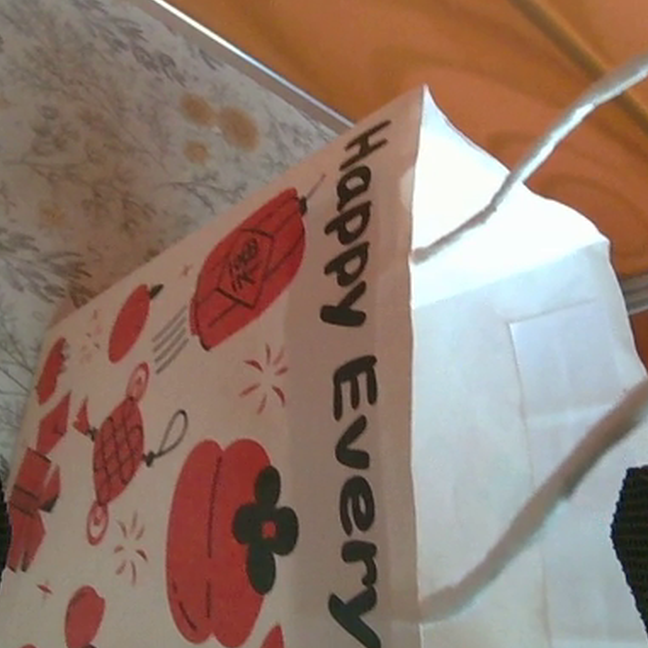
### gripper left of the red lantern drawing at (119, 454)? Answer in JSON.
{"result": false}

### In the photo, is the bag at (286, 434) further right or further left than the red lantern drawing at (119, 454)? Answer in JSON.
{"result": "right"}

